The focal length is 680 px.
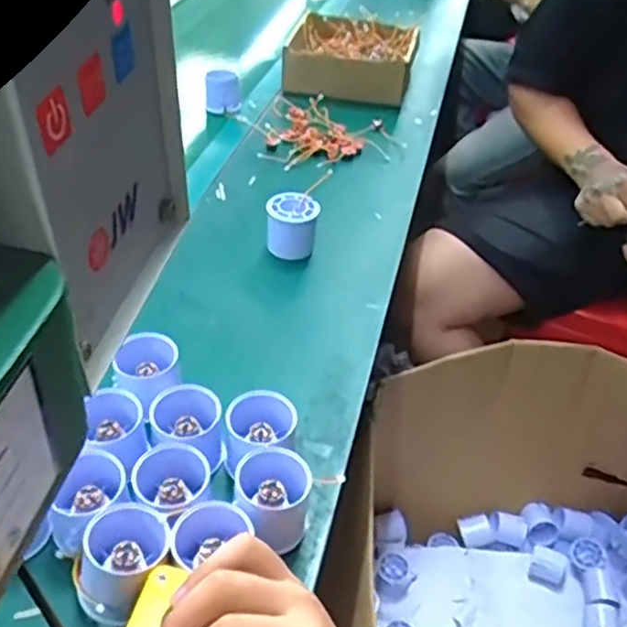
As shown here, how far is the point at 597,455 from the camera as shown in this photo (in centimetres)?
120.5

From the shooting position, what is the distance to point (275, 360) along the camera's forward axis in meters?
0.639

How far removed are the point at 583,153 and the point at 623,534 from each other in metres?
0.634

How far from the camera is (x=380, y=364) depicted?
1500 millimetres

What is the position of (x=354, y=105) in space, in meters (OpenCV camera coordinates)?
(0.062, -0.313, 1.023)

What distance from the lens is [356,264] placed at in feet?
2.437

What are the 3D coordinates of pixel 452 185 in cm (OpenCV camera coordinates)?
(30.5, -28.2, 149.9)

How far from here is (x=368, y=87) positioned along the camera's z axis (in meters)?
1.003

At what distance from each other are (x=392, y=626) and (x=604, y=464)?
47.0cm

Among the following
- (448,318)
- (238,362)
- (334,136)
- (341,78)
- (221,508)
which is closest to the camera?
(221,508)

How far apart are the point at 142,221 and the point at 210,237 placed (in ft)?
1.735

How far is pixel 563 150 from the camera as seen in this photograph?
1004 mm

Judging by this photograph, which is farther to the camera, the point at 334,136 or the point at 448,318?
the point at 448,318

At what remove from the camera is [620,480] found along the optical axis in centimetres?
118.4

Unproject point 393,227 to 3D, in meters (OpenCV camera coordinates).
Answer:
(0.092, -0.099, 0.785)

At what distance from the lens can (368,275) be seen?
0.726 m

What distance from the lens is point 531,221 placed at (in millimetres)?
1078

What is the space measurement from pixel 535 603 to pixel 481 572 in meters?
0.094

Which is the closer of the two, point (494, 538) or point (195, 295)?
point (195, 295)

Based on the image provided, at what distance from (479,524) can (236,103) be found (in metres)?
0.814

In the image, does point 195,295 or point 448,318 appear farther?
point 448,318

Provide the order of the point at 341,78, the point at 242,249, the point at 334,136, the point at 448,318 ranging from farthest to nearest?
the point at 448,318 → the point at 341,78 → the point at 334,136 → the point at 242,249

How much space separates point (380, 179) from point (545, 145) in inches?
13.12
